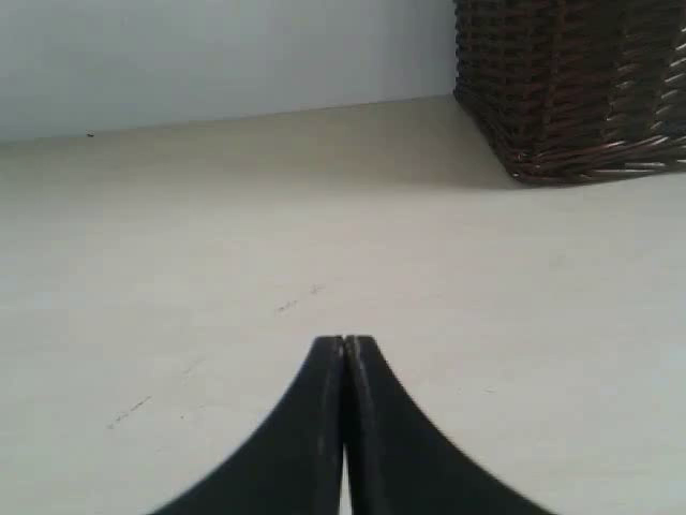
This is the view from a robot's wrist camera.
shift to point the gripper at the basket at (x=579, y=87): 18.1 cm to the right and 3.3 cm up
the basket at (x=579, y=87) offset from the gripper tips along pointing direction: 32.2 cm
